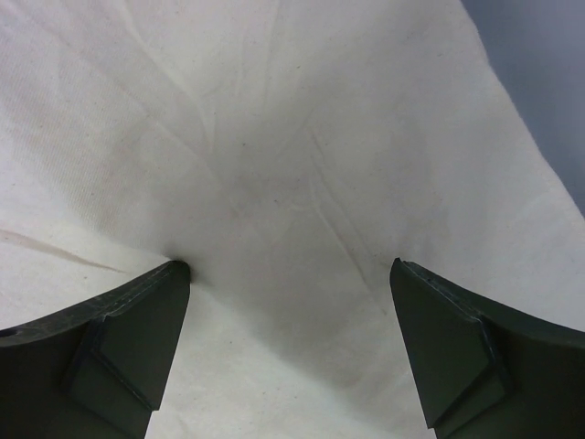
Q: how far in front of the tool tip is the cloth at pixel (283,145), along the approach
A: About 0.033 m.
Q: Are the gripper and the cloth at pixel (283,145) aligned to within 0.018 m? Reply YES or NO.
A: NO.
